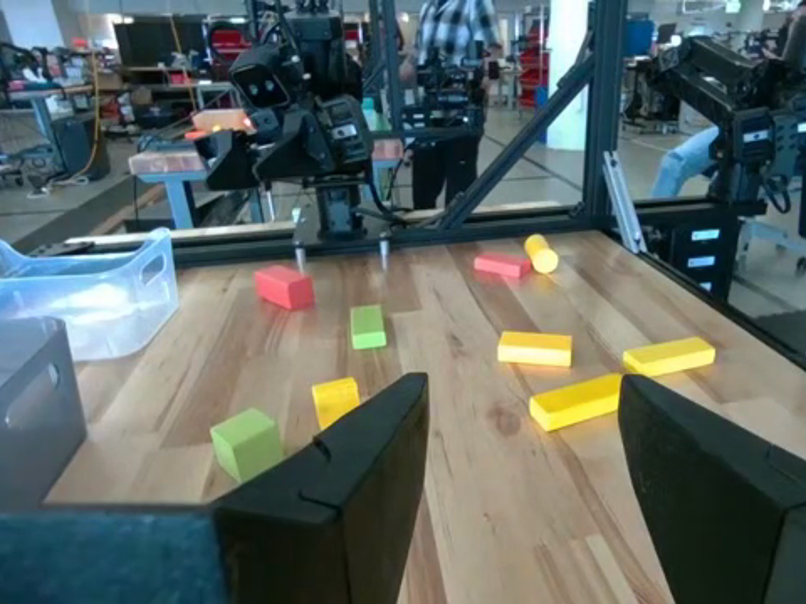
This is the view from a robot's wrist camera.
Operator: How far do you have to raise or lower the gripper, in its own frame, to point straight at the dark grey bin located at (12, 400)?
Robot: down 9.4 cm
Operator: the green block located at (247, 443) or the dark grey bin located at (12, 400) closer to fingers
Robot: green block
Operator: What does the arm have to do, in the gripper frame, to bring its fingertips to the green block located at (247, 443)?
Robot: left 15.6 cm, down 13.7 cm and forward 18.6 cm
